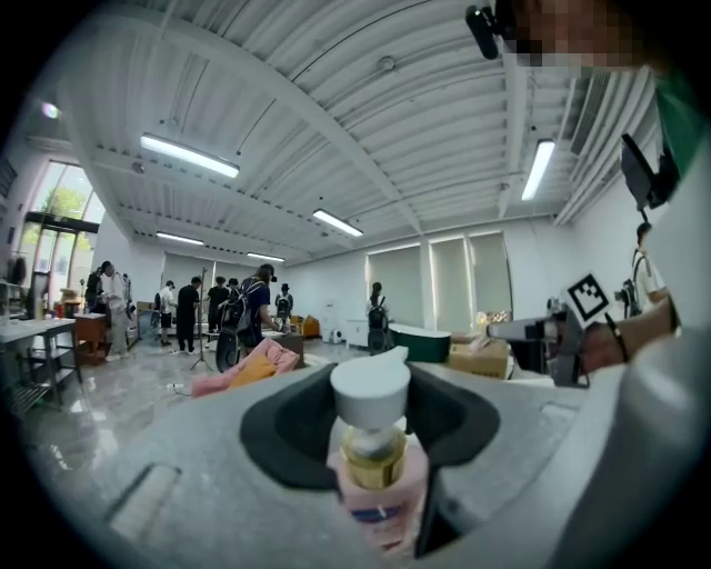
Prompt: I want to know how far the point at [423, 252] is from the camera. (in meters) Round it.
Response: 3.85 m

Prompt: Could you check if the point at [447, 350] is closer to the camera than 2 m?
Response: no

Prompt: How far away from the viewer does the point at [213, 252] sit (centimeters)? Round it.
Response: 424 cm

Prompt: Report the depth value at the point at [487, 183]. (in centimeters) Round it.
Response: 216 cm

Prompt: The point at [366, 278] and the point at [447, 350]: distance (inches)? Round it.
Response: 107 in

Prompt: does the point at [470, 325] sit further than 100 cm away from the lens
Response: yes

